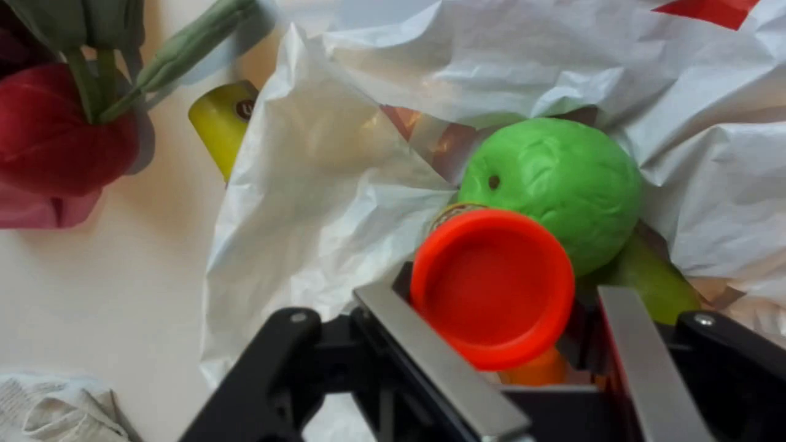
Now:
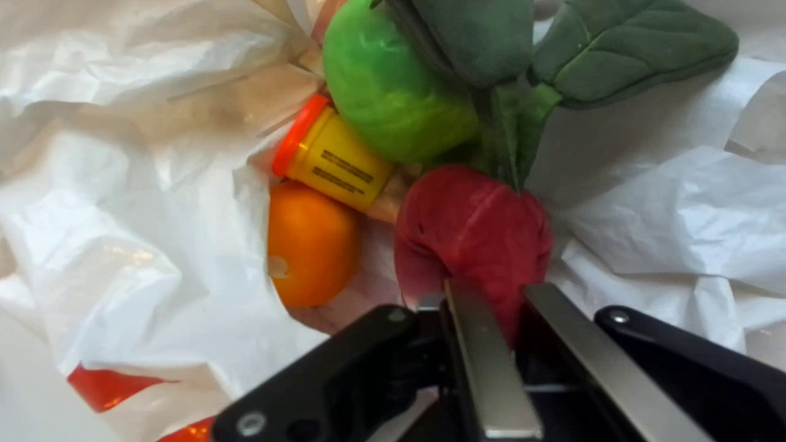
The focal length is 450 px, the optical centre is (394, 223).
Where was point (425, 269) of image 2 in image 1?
moved
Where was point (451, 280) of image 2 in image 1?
on the gripper
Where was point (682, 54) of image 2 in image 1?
out of view
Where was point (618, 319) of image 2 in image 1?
on the gripper
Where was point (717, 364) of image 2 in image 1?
on the gripper
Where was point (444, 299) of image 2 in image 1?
on the gripper
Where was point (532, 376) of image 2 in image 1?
on the gripper
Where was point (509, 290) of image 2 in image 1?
on the gripper
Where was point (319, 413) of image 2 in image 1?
on the gripper
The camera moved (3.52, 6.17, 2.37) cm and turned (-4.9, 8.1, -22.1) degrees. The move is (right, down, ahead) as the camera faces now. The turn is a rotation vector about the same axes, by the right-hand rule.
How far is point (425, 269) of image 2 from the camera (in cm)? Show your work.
In image 1: it moved, so can't triangulate
Depth by eye ≈ 15.5 cm
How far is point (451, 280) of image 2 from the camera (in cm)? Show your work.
In image 1: it moves with the camera, so can't triangulate
Depth by eye ≈ 13.3 cm
